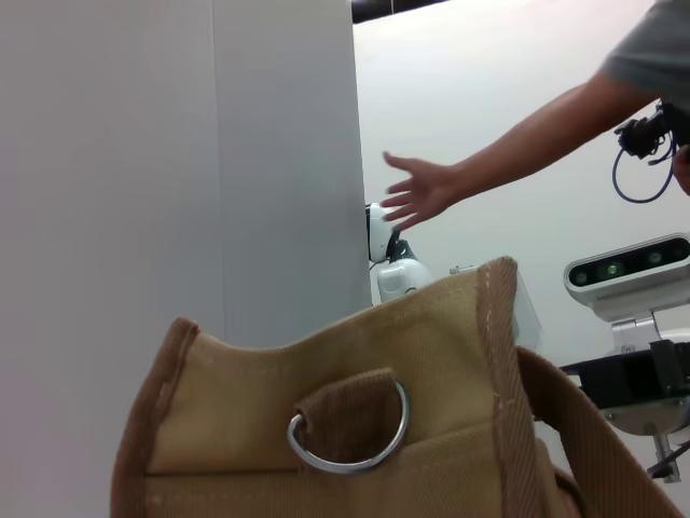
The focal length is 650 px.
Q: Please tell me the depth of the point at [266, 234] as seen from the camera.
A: The point at [266, 234] lies at roughly 908 mm from the camera.
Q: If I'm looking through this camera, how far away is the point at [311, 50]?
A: The estimated depth of the point at [311, 50] from the camera is 913 mm.
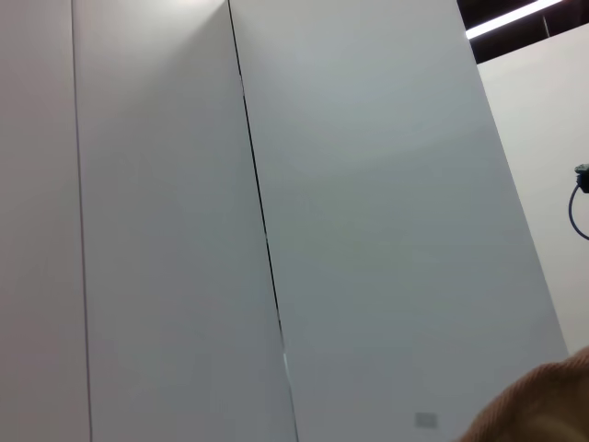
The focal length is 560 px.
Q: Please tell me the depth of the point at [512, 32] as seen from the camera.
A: The point at [512, 32] lies at roughly 3980 mm from the camera.
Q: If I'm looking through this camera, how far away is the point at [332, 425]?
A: The estimated depth of the point at [332, 425] from the camera is 845 mm.
